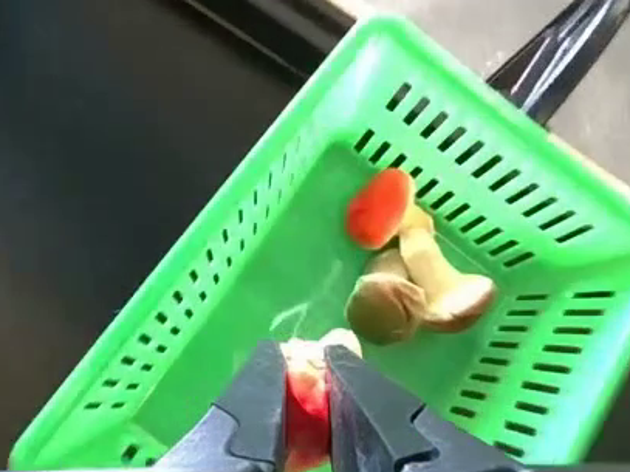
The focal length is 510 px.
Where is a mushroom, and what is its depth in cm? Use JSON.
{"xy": [386, 302], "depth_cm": 16.7}
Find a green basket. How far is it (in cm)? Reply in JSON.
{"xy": [392, 107], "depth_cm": 16.7}
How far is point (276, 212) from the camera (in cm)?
18.3
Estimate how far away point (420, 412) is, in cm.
7.3
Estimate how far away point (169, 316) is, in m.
0.14
